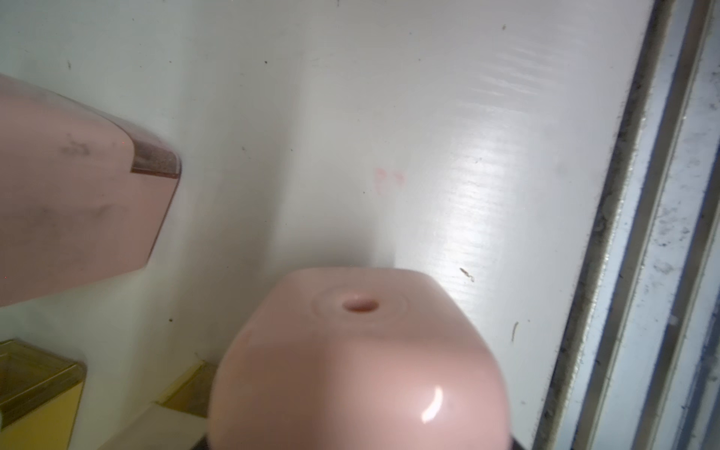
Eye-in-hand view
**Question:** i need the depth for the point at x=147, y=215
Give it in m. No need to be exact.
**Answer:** approx. 0.12 meters

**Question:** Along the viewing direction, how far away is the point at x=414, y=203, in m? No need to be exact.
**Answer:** approx. 0.13 meters

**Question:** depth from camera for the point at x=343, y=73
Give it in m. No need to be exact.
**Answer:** approx. 0.13 meters

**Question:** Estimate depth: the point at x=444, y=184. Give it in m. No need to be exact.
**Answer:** approx. 0.13 meters

